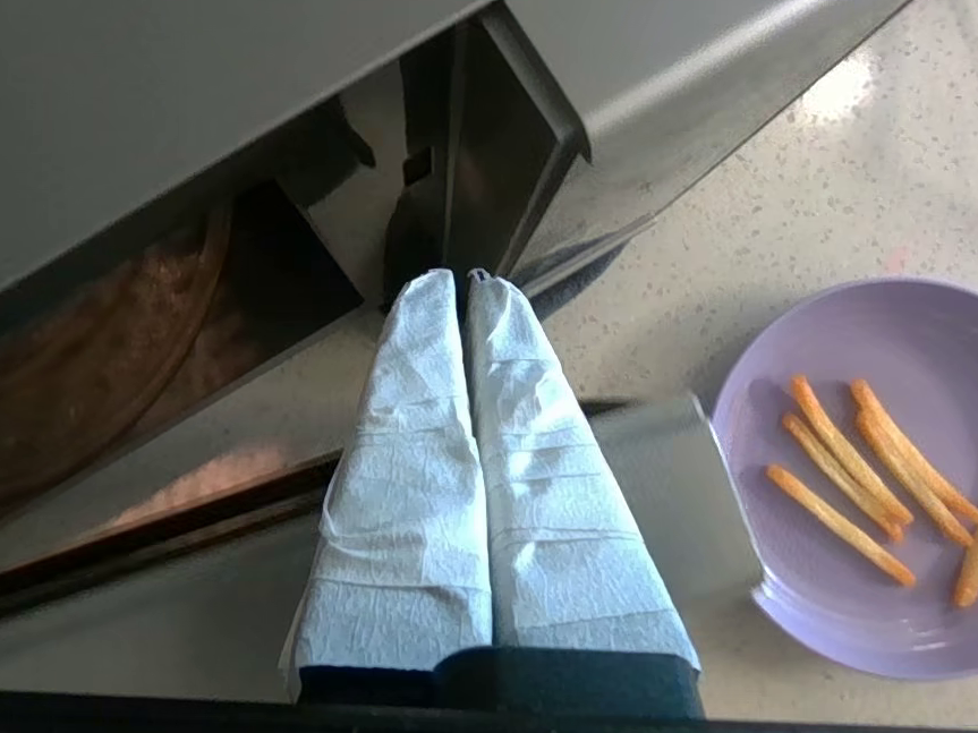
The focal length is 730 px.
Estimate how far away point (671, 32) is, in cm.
11.5
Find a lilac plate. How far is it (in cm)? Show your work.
Position in the image: (975, 380)
Edge pixels: (873, 281), (970, 673)
Span in the image = √((970 − 873)² + (673 − 281)²) = 404 px
True span ≈ 19.3 cm
Depth = focal length × true span ÷ span in the image = 730 × 19.3 ÷ 404 = 34.9 cm
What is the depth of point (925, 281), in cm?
35.2
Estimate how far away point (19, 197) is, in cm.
11.5
